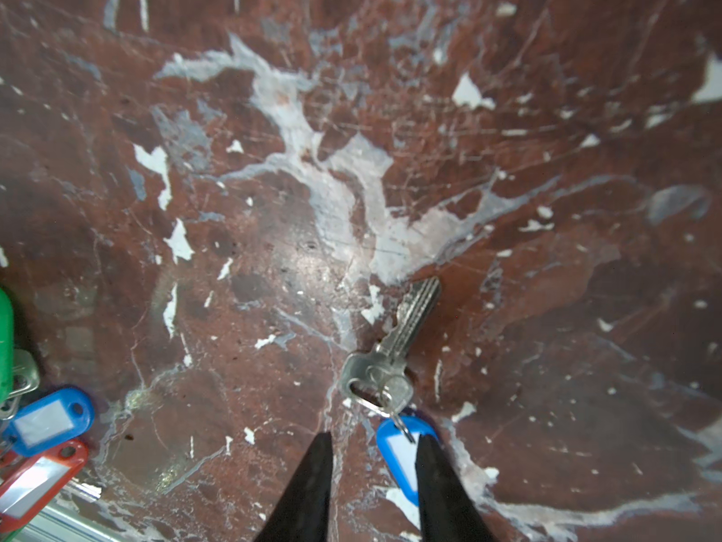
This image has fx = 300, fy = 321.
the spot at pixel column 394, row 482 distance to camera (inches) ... 4.9
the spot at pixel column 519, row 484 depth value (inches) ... 4.3
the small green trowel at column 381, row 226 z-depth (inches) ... not in frame
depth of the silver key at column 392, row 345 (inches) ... 3.8
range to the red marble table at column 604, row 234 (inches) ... 2.9
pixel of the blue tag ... column 398, row 448
